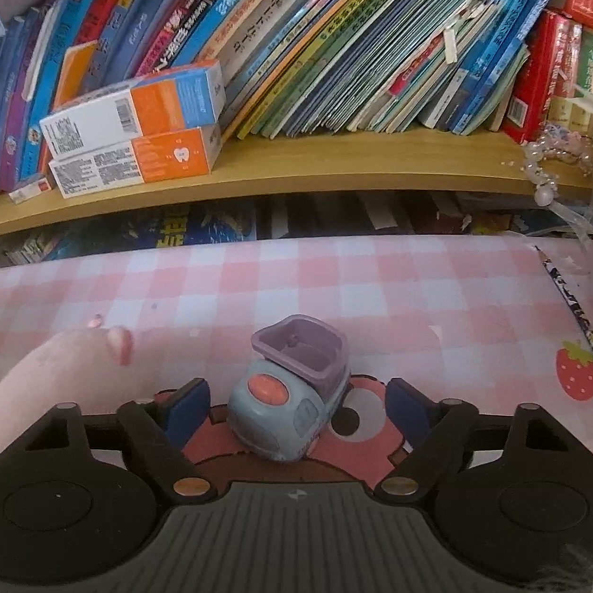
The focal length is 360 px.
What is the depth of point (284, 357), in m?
0.139
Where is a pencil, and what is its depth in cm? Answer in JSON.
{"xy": [577, 316], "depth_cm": 17.9}
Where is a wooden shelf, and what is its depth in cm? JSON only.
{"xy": [331, 159], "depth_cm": 25.0}
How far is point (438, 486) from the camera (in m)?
0.057
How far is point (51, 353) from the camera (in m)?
0.121
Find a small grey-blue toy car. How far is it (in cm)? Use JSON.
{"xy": [288, 406], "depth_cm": 12.9}
